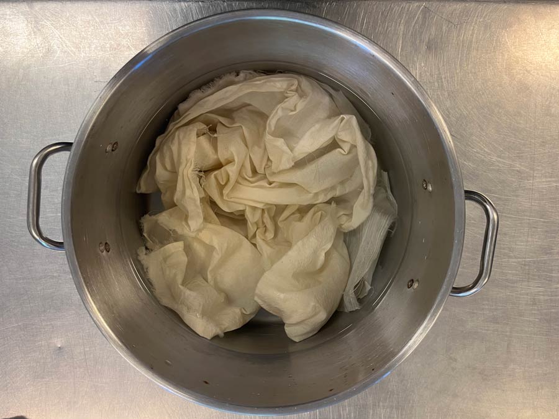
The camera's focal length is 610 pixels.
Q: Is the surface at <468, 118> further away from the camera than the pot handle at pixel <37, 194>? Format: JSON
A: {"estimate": true}
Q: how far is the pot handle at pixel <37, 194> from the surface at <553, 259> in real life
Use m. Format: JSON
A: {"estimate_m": 0.586}
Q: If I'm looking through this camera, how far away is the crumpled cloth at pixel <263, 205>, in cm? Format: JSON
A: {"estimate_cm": 67.9}
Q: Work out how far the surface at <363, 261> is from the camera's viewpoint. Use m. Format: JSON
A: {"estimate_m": 0.690}
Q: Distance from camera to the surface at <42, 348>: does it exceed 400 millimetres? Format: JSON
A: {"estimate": true}
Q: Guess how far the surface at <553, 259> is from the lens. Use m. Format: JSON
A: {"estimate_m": 0.737}
